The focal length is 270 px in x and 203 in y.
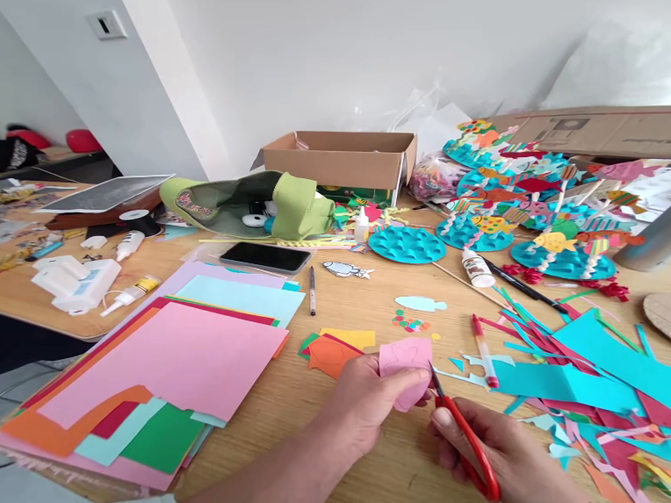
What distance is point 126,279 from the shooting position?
511 mm

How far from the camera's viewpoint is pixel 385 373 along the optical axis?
0.265 meters

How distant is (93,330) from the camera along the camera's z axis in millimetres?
402

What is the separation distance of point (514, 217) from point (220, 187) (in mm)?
534

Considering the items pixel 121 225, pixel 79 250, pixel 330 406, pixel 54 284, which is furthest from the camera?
pixel 121 225

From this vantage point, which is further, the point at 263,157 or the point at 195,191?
the point at 263,157

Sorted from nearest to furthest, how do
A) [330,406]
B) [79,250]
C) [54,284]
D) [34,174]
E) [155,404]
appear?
[330,406] → [155,404] → [54,284] → [79,250] → [34,174]

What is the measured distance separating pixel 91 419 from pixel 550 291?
0.639 m

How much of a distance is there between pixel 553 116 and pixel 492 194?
451mm

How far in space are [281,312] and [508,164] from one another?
2.066ft

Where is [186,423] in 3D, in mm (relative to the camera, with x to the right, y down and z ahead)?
(-158, 241, 274)

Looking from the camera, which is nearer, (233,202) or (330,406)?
(330,406)

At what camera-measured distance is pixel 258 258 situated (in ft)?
1.830

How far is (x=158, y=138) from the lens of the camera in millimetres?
1120

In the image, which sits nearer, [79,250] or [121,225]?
[79,250]

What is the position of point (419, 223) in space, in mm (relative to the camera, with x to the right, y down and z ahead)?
(192, -83, 642)

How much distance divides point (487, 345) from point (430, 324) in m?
0.074

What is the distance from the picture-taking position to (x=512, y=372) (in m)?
0.317

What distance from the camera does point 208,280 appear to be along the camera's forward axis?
18.67 inches

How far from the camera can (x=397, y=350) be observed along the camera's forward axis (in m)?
0.277

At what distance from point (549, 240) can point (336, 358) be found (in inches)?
15.88

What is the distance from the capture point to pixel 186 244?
0.616 m

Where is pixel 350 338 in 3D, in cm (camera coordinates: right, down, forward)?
(2.0, 15.7, 36.9)
